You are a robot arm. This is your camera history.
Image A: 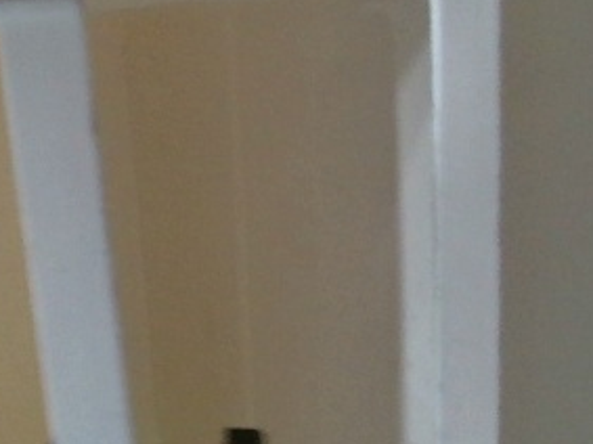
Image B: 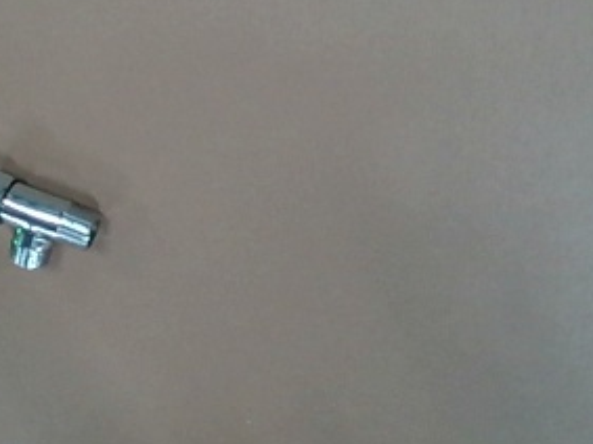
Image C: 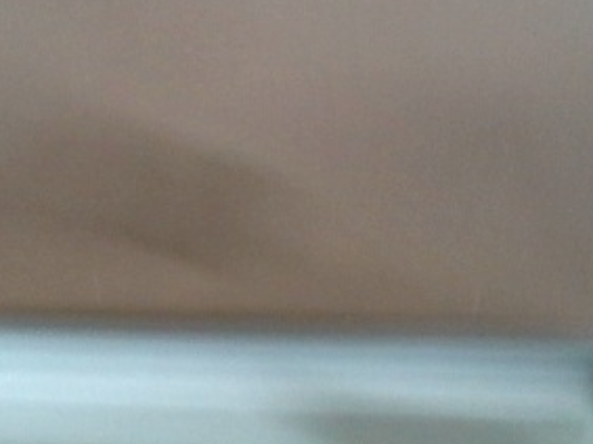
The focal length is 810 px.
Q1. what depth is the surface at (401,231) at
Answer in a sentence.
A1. The surface at (401,231) appears at a camera distance of 0.261 meters.

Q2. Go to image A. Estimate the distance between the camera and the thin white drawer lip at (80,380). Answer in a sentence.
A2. From the lens, the thin white drawer lip at (80,380) is about 0.117 meters away.

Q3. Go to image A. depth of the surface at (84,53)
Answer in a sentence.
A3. The distance between the lens and the surface at (84,53) is 0.109 meters.

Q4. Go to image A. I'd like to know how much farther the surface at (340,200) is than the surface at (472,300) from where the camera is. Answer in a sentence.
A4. The depth offset of the surface at (340,200) relative to the surface at (472,300) is 0.043 meters.

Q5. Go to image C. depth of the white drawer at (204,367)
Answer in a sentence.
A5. The scene depth at the white drawer at (204,367) is 0.261 meters.

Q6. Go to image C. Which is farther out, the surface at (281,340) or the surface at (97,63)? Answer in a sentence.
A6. Comparing how far the surface at (281,340) and the surface at (97,63) are from the camera, the farther is the surface at (281,340).

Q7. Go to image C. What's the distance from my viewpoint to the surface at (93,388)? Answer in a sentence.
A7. The distance between the lens and the surface at (93,388) is 0.262 meters.

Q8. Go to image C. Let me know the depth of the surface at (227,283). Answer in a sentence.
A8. The surface at (227,283) sits 0.269 meters from the camera.

